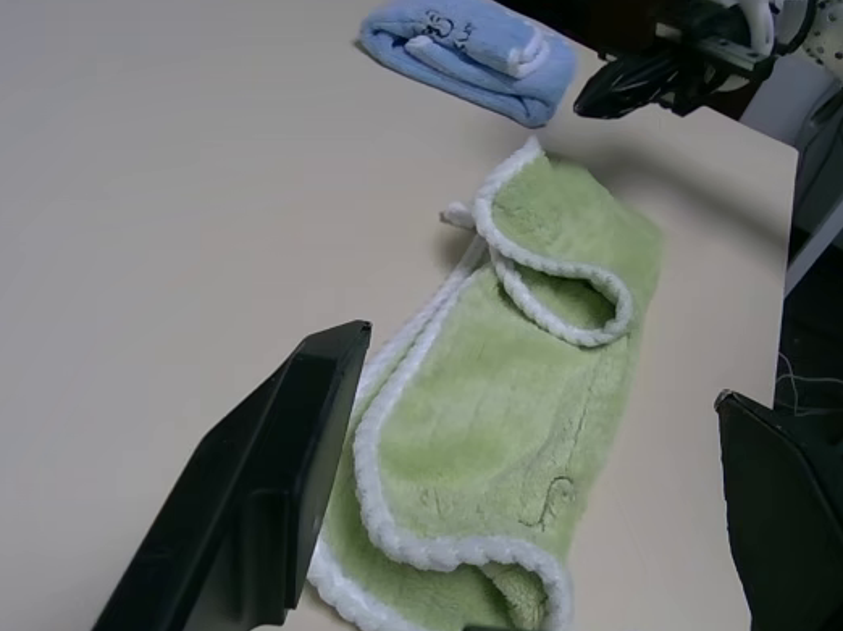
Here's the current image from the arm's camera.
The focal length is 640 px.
Actual length of the smaller folded light-blue cloth, please.
(A) 0.086m
(B) 0.576m
(C) 0.306m
(D) 0.163m
Answer:
D
Which is the closer of the two, the small dark embroidery or the smaller folded light-blue cloth?
(A) the small dark embroidery
(B) the smaller folded light-blue cloth
Answer:
A
